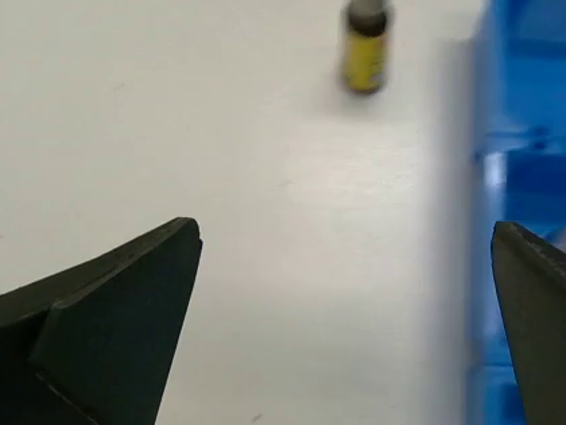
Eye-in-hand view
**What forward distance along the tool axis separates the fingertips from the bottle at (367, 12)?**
~24 cm

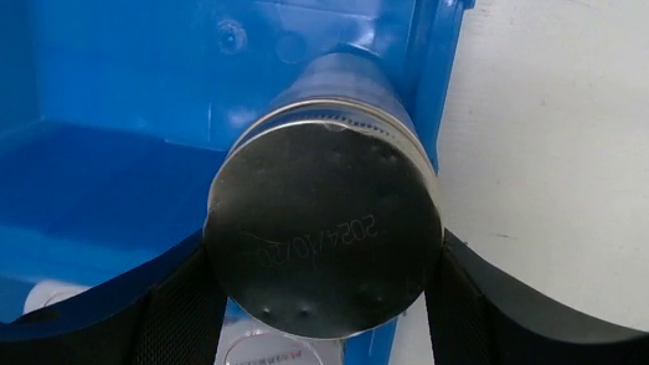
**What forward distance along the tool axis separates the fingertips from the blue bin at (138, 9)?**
~14 cm

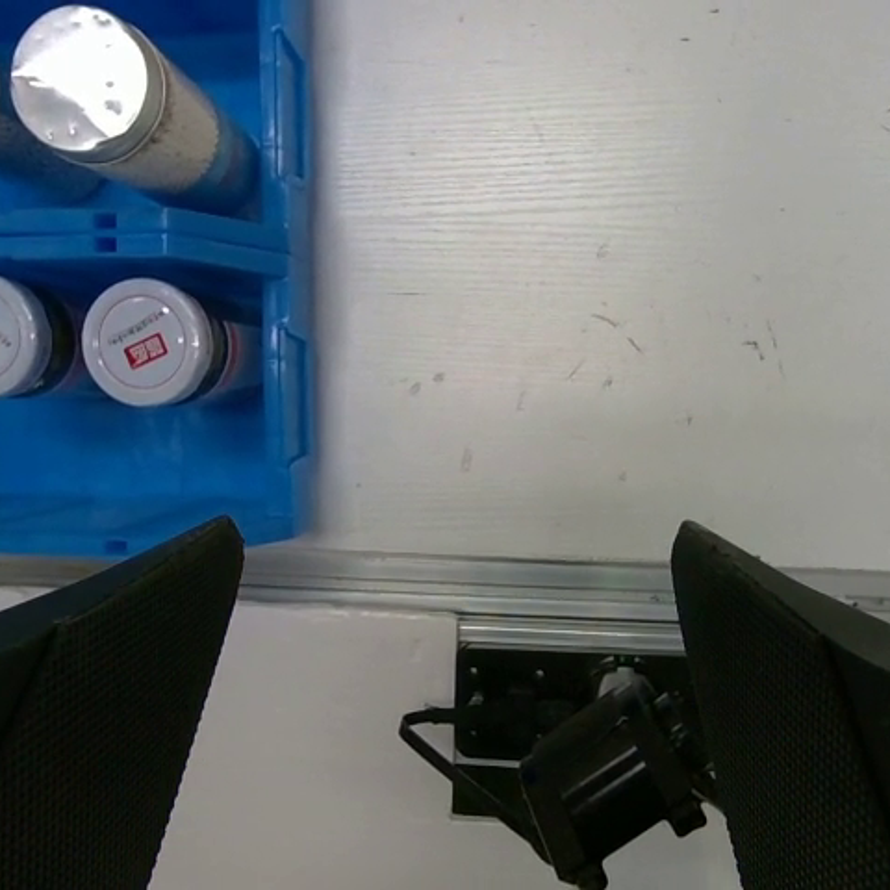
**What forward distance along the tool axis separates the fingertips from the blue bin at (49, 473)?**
~20 cm

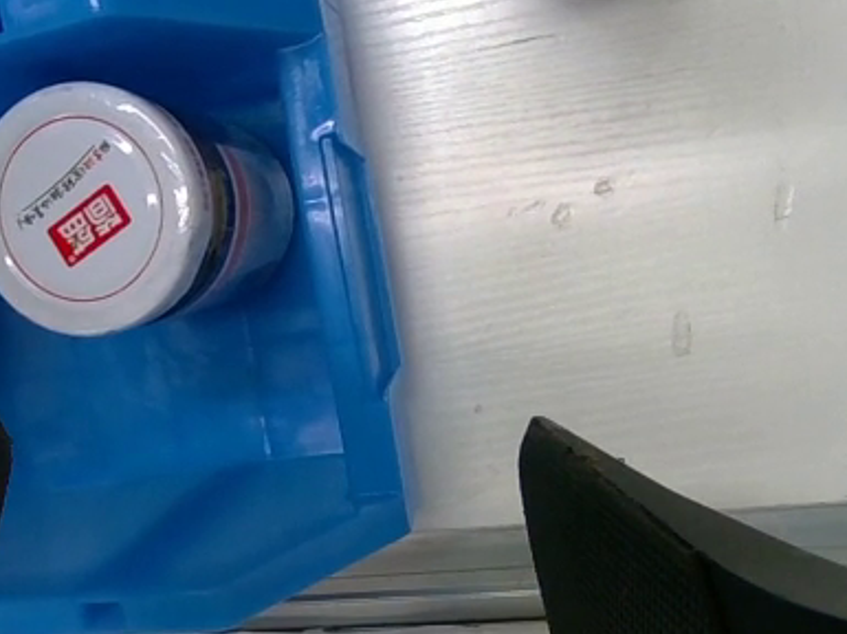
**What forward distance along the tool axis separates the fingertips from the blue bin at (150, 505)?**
~5 cm

